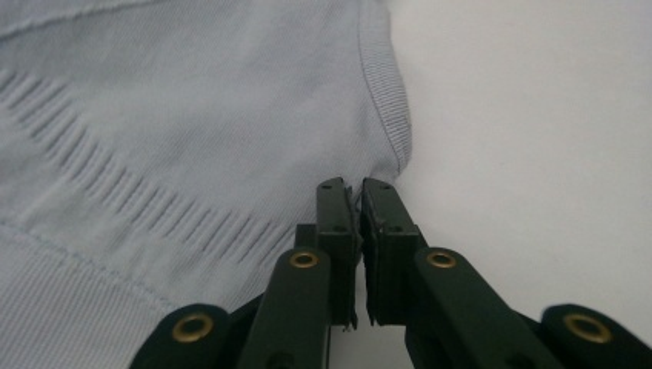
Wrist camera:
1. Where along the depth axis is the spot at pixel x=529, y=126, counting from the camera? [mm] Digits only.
168
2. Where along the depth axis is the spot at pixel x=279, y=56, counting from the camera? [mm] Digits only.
163
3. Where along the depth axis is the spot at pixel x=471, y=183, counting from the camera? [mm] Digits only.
149
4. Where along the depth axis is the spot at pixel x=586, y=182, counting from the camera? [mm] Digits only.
154
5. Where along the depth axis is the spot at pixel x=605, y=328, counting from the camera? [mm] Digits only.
56
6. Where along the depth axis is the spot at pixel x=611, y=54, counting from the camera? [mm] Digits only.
203
